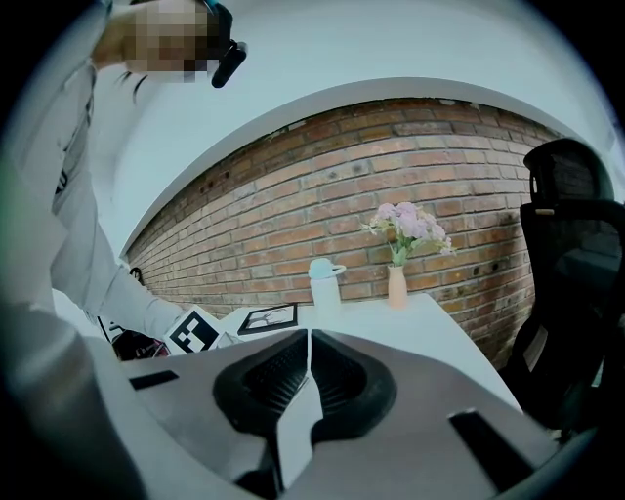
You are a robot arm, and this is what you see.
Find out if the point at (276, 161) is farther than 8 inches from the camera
yes
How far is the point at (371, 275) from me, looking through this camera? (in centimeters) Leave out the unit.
47.7
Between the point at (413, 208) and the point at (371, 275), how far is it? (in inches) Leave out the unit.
10.0
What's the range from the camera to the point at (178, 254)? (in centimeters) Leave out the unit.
76.3
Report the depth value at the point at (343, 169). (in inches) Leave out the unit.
17.6
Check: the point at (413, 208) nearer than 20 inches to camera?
yes
